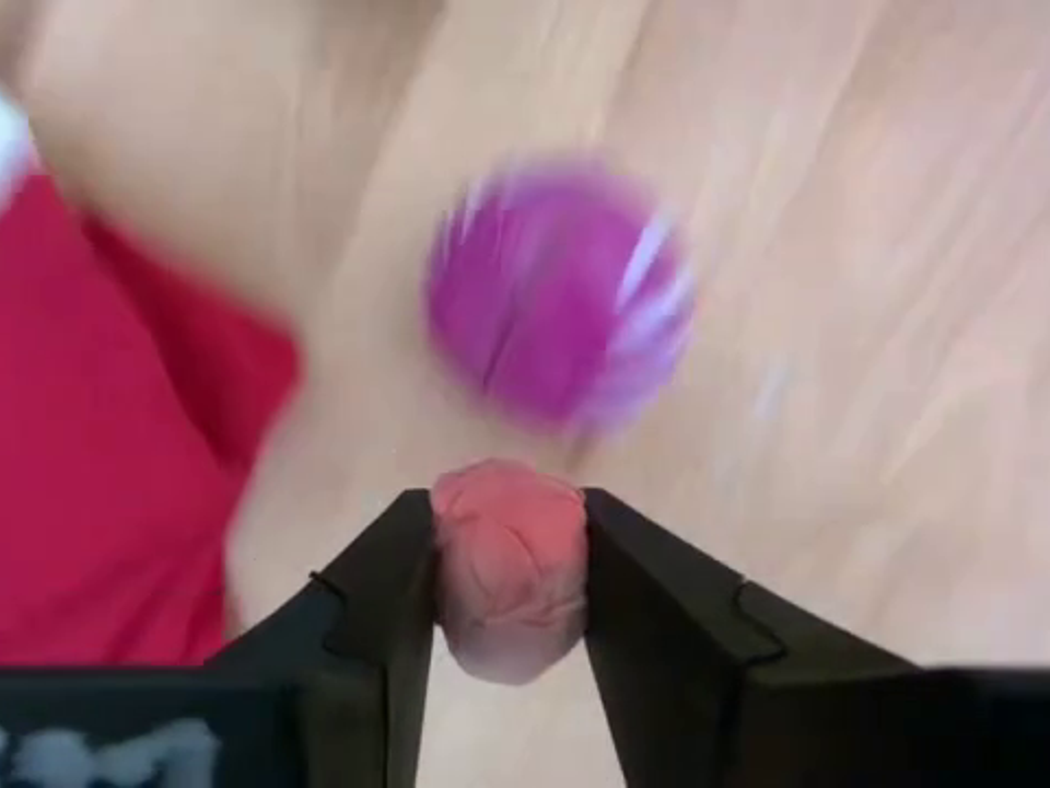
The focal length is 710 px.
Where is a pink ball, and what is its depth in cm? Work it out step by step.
Location: (558, 285)
Opposite edges: (460, 207), (664, 382)
Span in pixels = √((664 - 460)² + (382 - 207)²) = 269 px
Actual span ≈ 5.1 cm
Distance = focal length · actual span / span in pixels = 710 · 5.1 / 269 = 13.5 cm
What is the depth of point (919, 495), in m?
0.168
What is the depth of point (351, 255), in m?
0.174
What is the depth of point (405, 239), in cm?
17.3
